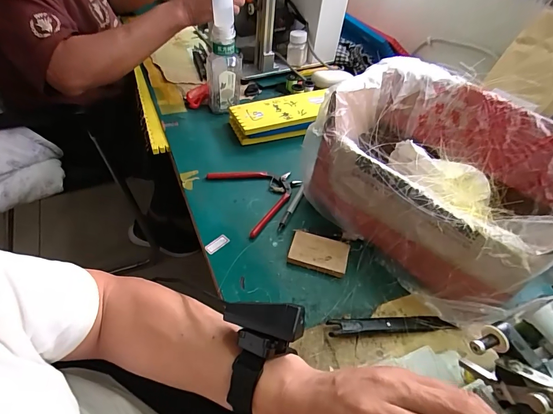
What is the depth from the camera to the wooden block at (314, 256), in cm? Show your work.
Edge pixels: (289, 246), (347, 261)
Real size across the view ≈ 7.8 cm
Size in the image = √((347 - 289)² + (261 - 246)²) = 60 px
Focal length ≈ 350 px
Depth = focal length · real size / size in the image = 350 · 7.8 / 60 = 45.5 cm
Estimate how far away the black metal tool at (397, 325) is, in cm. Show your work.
Edge pixels: (327, 329), (452, 325)
Real size across the view ≈ 13.9 cm
Size in the image = √((452 - 327)² + (329 - 325)²) = 125 px
Depth = focal length · real size / size in the image = 350 · 13.9 / 125 = 38.9 cm
